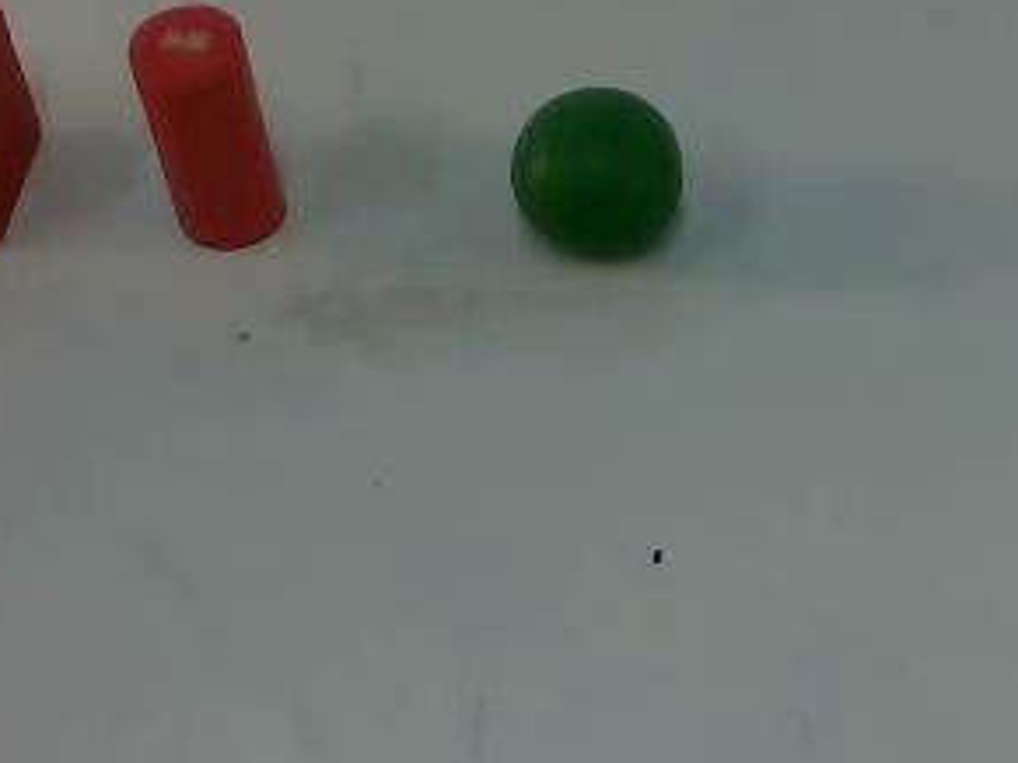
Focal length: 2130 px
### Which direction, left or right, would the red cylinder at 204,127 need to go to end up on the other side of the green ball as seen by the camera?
Right

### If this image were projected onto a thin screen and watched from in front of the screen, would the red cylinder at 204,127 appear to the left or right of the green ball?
Left

